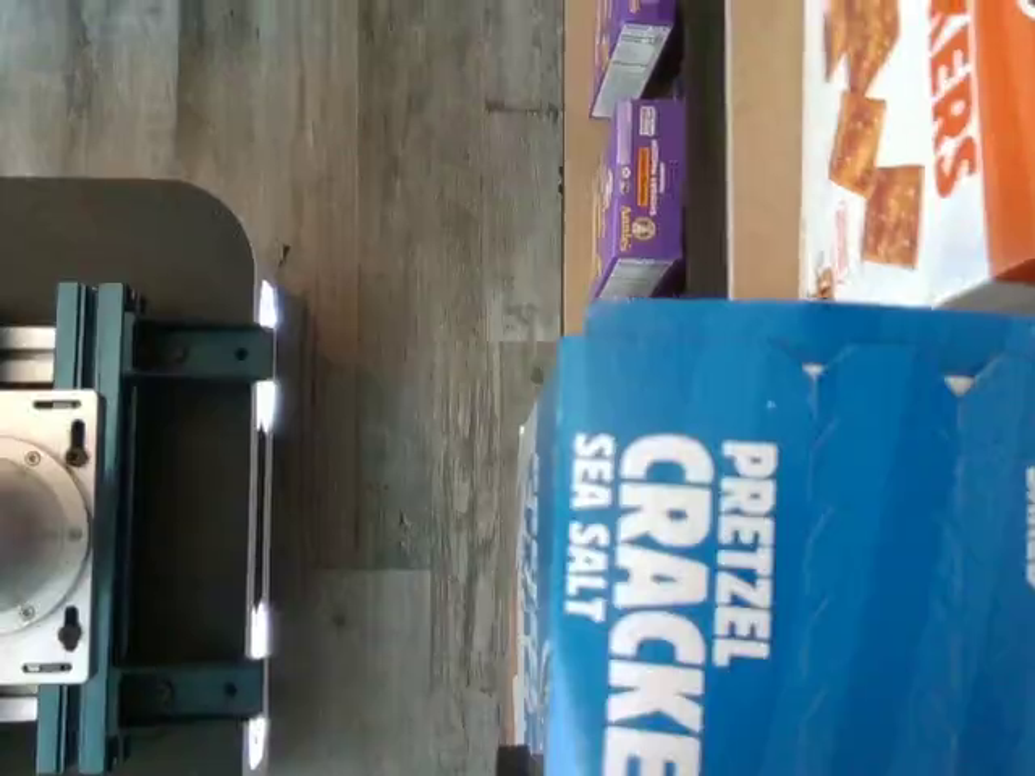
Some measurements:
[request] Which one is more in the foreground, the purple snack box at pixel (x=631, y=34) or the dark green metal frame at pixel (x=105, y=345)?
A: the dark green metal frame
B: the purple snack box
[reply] A
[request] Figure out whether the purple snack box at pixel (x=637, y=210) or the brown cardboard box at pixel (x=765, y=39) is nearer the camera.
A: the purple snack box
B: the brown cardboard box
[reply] B
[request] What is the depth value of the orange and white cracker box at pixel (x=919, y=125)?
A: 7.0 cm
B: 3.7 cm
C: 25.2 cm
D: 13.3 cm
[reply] C
